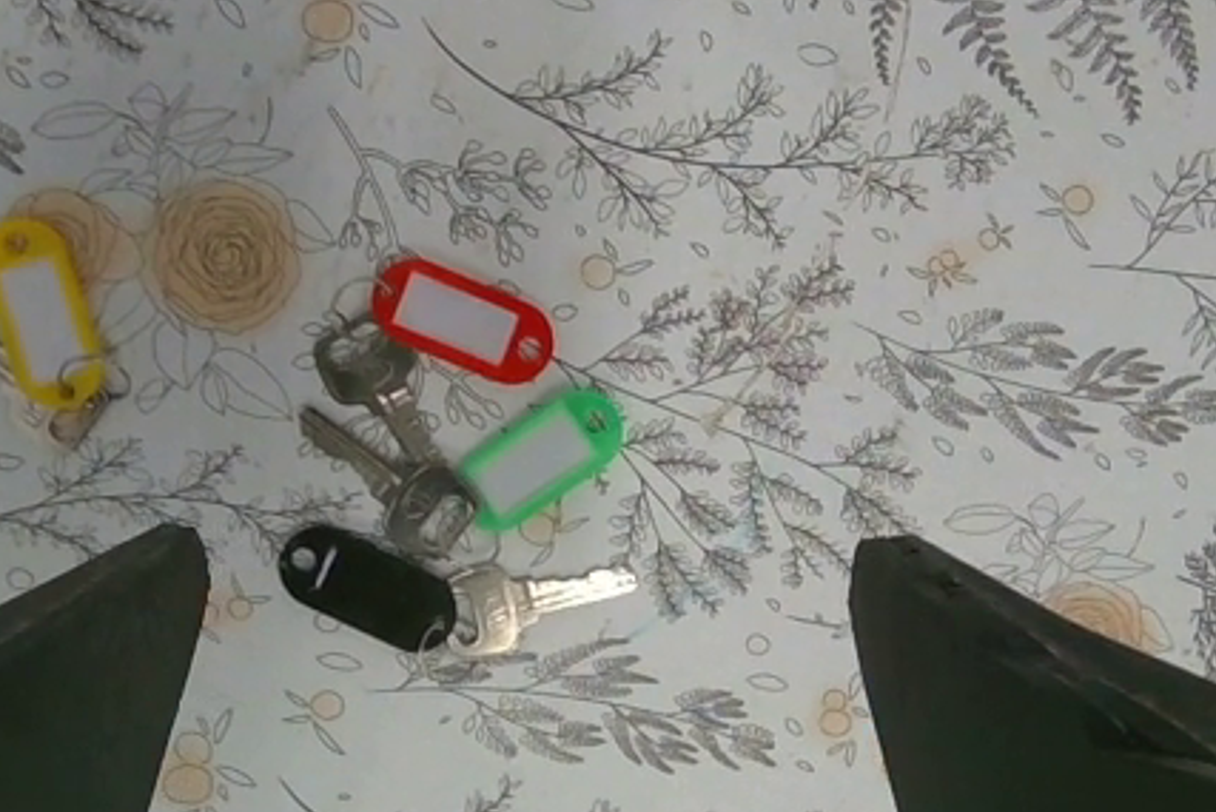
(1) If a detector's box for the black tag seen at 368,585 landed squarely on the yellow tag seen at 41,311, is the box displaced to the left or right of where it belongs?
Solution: left
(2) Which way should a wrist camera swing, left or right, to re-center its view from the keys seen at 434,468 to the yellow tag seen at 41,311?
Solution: left
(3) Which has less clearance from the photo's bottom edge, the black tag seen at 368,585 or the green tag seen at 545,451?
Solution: the black tag
